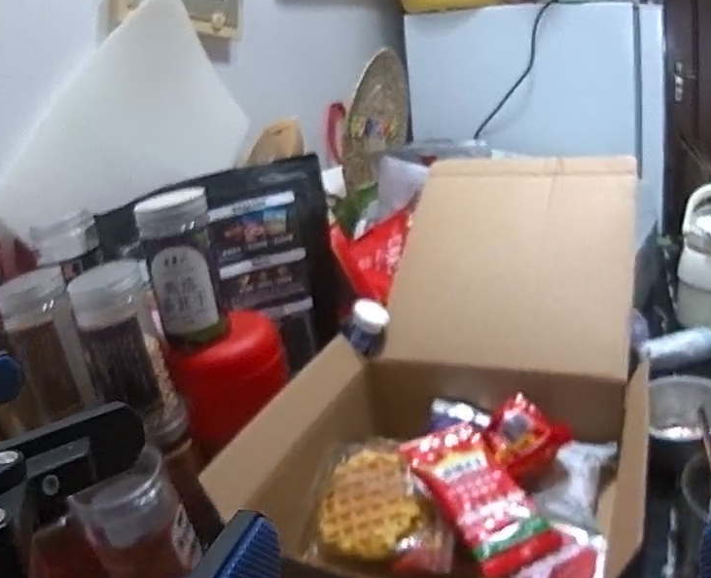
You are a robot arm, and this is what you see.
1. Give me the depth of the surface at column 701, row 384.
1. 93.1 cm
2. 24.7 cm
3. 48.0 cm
3
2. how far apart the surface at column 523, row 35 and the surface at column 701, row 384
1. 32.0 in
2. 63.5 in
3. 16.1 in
1
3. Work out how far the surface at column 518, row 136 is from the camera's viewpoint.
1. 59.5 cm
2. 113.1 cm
2
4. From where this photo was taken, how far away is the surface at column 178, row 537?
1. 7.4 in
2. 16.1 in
2
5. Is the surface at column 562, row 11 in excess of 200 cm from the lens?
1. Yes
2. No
2
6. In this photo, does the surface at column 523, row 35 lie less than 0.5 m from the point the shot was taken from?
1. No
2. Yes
1
